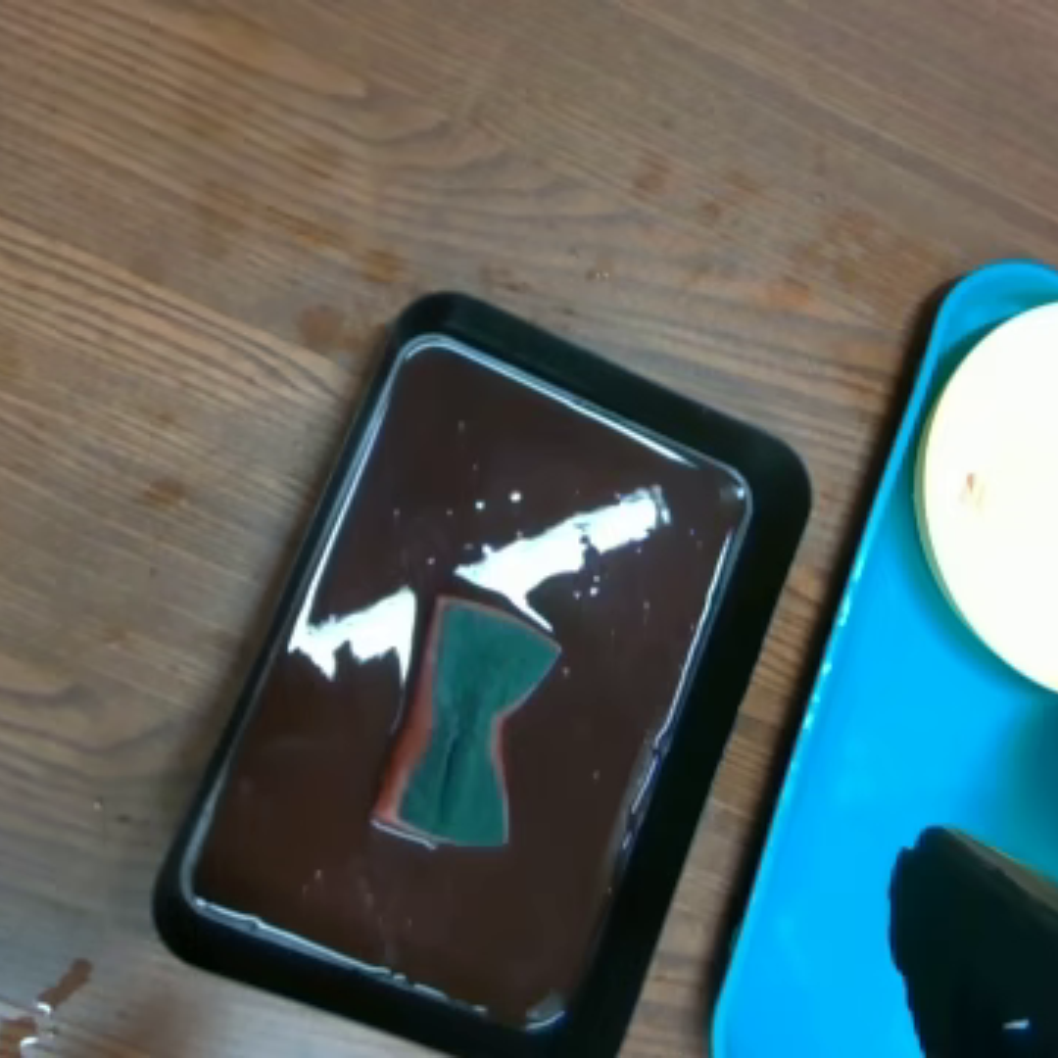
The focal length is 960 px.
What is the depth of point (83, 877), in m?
0.37
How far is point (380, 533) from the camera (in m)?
0.40
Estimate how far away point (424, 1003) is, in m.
0.38
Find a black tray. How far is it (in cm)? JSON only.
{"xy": [233, 944], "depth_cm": 37.1}
